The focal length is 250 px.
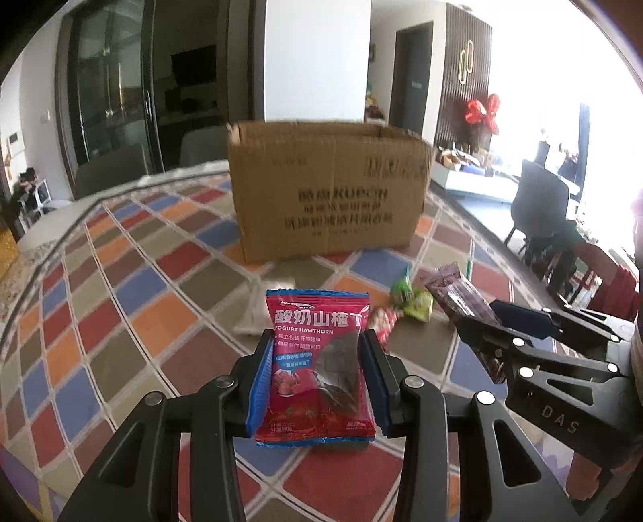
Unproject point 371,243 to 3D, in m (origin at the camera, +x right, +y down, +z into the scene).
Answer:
(0.070, -0.039, 0.318)

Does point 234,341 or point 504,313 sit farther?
point 234,341

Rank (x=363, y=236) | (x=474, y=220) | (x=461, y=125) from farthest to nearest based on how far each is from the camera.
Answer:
(x=461, y=125) → (x=474, y=220) → (x=363, y=236)

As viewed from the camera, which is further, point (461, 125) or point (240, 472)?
point (461, 125)

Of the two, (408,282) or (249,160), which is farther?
(408,282)

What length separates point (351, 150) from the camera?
0.224 metres

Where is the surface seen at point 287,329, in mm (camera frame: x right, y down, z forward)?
(-15, 26, 114)

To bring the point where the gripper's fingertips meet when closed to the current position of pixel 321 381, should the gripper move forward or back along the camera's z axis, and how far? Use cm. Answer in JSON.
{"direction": "back", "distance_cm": 3.0}

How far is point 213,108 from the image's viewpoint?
256.5 cm

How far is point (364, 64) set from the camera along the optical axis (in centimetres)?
104.7

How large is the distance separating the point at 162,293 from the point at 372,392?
0.886ft

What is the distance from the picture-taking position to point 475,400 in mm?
62

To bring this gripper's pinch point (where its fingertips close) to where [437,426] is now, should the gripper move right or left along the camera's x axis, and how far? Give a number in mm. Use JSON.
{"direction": "right", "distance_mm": 33}

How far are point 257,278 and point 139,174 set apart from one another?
0.788 meters

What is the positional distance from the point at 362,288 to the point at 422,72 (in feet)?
10.778

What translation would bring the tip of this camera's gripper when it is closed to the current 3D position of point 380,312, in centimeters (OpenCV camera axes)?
(5.8, 0.2, 9.4)

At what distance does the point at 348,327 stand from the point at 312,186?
0.565ft

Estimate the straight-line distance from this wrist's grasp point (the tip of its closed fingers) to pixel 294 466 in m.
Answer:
0.104

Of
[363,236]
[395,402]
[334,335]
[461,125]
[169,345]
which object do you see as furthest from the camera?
[461,125]

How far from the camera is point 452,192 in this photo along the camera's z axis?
212.8cm

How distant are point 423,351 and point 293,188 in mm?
206

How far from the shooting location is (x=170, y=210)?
419 millimetres

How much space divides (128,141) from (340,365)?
3424 millimetres

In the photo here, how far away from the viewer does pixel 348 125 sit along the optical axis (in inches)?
13.06

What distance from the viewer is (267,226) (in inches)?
10.42

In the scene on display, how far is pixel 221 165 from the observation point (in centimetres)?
62.7

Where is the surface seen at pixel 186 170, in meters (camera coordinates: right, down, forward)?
(-0.397, -0.311, 0.622)
